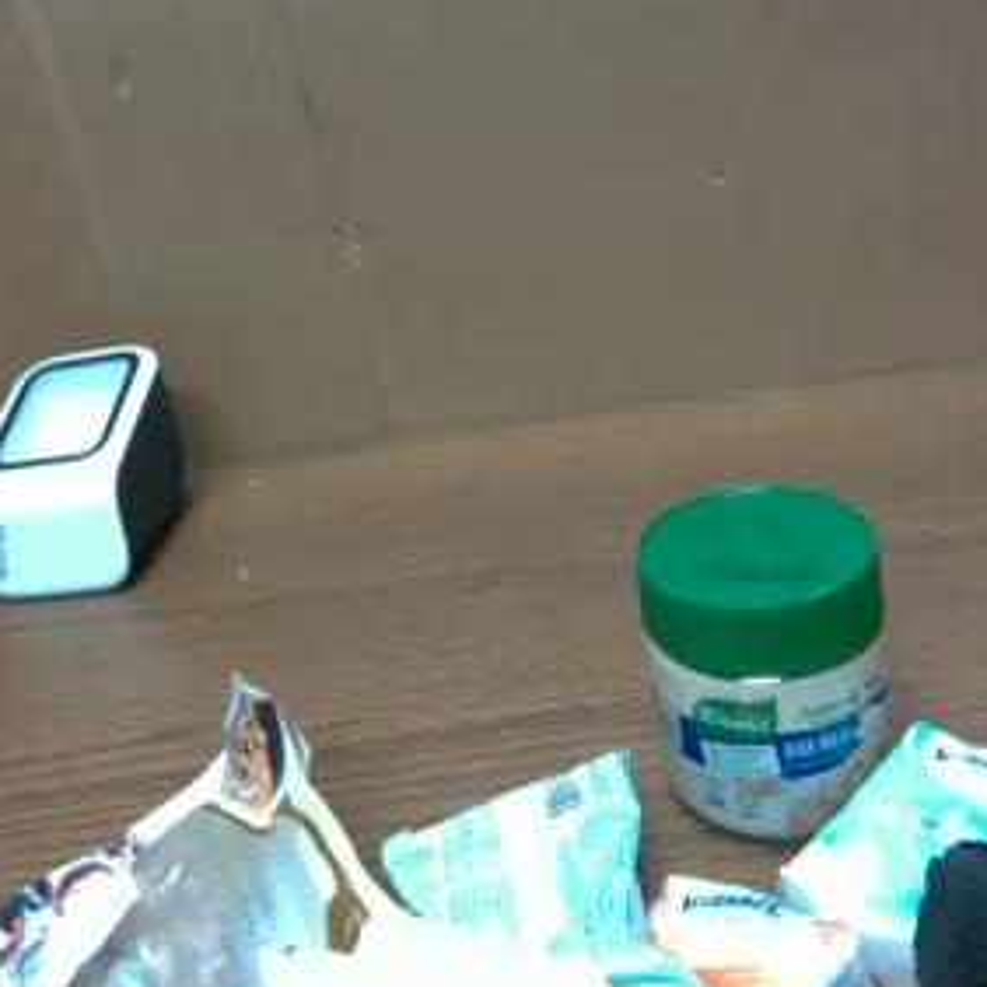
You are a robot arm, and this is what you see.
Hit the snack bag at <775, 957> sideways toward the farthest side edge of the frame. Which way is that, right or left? Left.
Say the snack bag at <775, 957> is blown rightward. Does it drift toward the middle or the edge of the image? The edge.
